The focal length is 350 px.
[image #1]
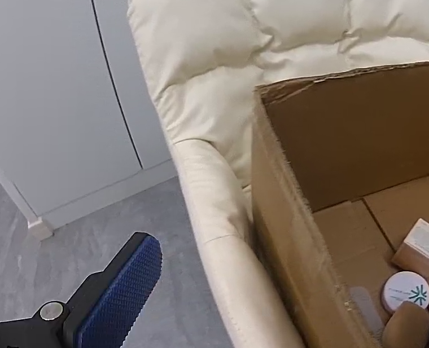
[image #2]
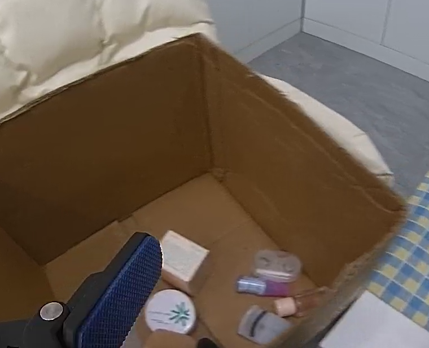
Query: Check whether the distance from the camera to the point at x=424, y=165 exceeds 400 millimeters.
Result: yes
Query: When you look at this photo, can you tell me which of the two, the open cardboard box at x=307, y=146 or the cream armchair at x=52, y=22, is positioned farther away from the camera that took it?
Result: cream armchair
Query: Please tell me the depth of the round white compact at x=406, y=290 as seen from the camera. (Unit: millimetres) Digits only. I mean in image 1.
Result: 328
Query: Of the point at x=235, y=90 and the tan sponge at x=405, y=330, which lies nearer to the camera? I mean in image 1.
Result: tan sponge at x=405, y=330
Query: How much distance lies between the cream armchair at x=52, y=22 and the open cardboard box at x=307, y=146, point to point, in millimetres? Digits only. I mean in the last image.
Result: 422
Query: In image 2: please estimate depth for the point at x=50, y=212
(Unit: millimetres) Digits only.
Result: 375
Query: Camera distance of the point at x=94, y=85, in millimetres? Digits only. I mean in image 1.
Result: 795
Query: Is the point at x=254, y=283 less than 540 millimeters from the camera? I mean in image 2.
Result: yes
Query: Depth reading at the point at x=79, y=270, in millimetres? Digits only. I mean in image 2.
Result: 415
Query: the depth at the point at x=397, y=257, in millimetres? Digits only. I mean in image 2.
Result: 332
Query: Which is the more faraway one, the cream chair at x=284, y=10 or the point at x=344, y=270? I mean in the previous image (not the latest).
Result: cream chair at x=284, y=10
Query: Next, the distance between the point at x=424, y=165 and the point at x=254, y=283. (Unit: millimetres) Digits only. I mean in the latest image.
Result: 864
